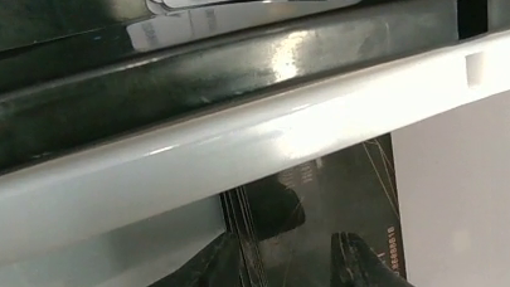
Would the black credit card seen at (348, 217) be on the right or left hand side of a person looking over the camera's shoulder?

right

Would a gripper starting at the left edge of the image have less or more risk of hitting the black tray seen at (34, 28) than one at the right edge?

more

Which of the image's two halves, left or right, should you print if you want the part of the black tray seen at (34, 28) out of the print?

right

